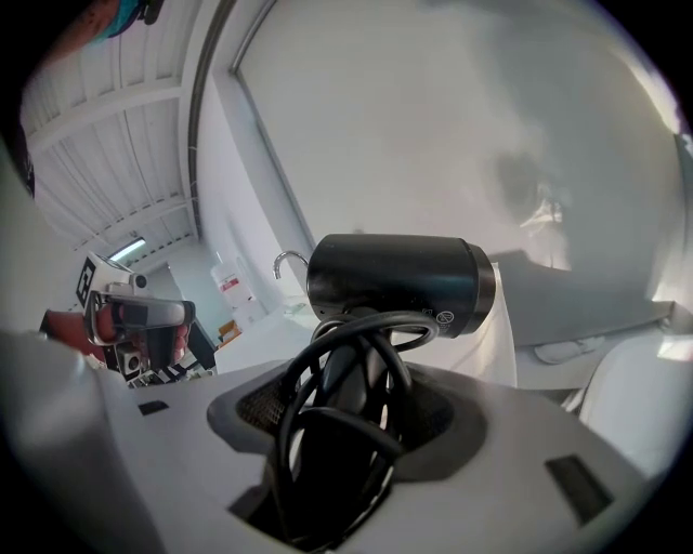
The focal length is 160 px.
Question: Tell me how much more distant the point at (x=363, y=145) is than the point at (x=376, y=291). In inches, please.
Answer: 13.3 in

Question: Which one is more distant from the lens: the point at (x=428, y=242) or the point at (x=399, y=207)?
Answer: The point at (x=399, y=207)

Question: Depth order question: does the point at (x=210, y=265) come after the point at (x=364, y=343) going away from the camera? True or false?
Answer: True

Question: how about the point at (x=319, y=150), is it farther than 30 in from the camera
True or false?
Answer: False

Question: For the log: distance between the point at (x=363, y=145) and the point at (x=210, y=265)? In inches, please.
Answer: 158.6 in

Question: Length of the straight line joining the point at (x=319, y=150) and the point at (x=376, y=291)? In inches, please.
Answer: 26.7 in

